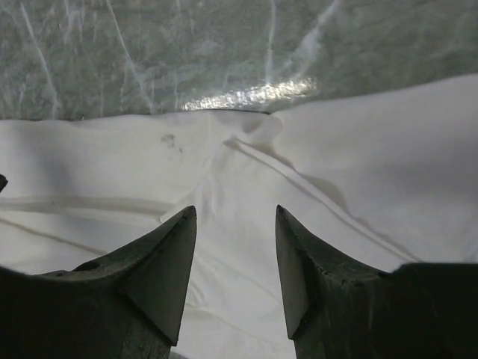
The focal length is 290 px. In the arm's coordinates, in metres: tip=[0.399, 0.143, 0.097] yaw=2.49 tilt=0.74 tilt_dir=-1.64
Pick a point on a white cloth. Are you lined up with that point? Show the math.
White cloth: at (376, 171)
Where the gripper would land if lowered vertically: (286, 176)
Offset right in the image ≈ 0.060 m
Offset up in the image ≈ 0.010 m
Image right, in the arm's axes = (cos(yaw), sin(yaw)) = (cos(2.49), sin(2.49)) = (-0.795, 0.606)
Image up, in the arm's axes = (-sin(yaw), cos(yaw)) = (-0.606, -0.795)
Move = offset right * image right + offset up * image up = 0.060 * (-0.795, 0.606) + 0.010 * (-0.606, -0.795) = (-0.054, 0.028) m
New position = tip + move = (0.399, 0.143) + (-0.054, 0.028) = (0.345, 0.171) m
Distance to move = sqrt((-0.054)^2 + 0.028^2) = 0.061 m
Lined up (within 0.02 m)? 0.061 >= 0.02, so no
